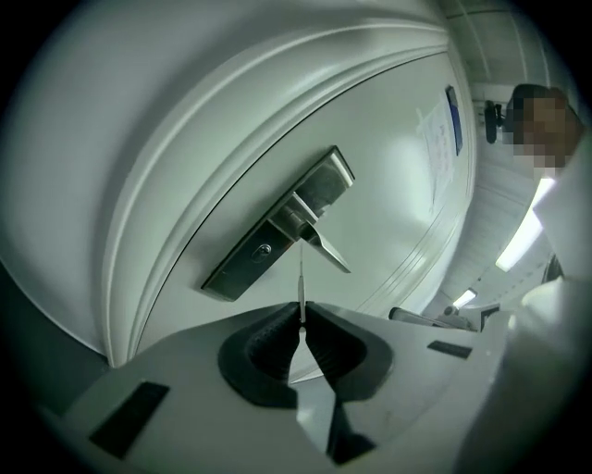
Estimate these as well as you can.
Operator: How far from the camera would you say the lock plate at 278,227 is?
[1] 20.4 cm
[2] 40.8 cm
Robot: 1
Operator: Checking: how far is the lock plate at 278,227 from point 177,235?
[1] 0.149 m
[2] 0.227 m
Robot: 1
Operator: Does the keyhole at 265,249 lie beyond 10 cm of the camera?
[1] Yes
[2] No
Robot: 1
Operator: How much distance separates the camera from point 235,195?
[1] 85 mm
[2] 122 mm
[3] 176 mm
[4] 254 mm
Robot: 3
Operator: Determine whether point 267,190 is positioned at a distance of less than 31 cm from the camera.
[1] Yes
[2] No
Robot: 1
